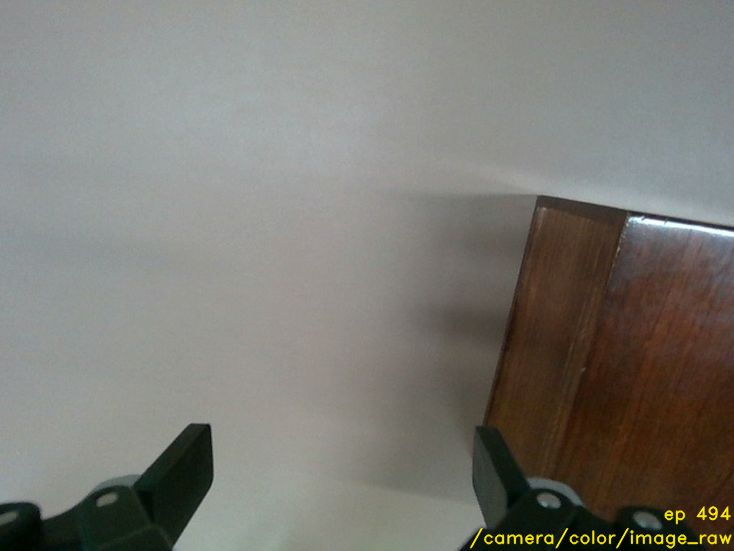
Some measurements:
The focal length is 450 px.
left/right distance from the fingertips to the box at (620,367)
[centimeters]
18.6 centimetres right.
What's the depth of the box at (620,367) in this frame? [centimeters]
31.1 centimetres.
